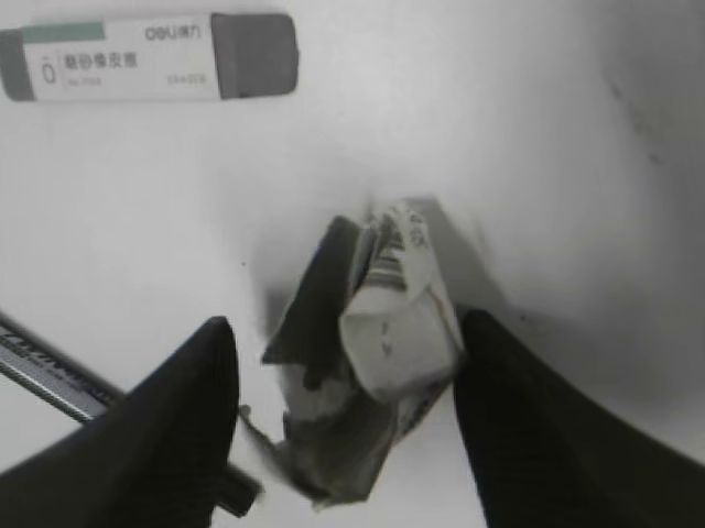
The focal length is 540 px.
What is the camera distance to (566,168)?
102mm

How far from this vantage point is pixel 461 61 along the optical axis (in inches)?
3.93

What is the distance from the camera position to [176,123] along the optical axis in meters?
0.118

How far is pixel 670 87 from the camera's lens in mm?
93

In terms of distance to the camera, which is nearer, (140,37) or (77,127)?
(140,37)

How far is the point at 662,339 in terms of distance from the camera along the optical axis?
10.8 centimetres

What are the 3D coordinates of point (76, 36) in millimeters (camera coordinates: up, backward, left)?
(40, -106, 54)

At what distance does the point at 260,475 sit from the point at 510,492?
8.8 centimetres

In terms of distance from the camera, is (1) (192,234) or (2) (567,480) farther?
(1) (192,234)

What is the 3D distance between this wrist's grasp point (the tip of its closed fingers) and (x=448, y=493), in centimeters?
4.6

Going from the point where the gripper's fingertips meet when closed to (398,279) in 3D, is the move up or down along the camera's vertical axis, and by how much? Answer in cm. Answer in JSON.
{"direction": "up", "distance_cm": 1.9}

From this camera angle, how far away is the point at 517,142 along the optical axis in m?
0.102

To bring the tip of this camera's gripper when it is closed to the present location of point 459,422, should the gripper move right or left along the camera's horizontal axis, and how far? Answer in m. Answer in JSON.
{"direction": "right", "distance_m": 0.022}

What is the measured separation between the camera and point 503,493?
84mm

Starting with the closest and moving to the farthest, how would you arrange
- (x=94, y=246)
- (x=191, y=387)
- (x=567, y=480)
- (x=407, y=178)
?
(x=567, y=480)
(x=191, y=387)
(x=407, y=178)
(x=94, y=246)

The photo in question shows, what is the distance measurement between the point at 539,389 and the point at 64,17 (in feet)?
0.392

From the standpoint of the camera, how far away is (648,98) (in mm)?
94

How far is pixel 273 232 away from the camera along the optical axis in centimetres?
12.2

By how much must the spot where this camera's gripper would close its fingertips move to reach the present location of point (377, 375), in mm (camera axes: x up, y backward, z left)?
(2, 27, -5)

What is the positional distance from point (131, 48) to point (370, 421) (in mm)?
83

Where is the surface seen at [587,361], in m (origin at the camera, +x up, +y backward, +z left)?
(-0.025, -0.114, -0.049)

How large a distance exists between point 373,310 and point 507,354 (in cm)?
2.5

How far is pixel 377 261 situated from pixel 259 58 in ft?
0.146

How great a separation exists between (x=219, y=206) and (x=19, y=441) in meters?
0.113

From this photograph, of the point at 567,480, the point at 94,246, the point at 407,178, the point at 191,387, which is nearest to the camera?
the point at 567,480

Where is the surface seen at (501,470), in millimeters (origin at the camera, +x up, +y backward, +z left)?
(-35, -85, -23)

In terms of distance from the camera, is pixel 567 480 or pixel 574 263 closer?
pixel 567 480
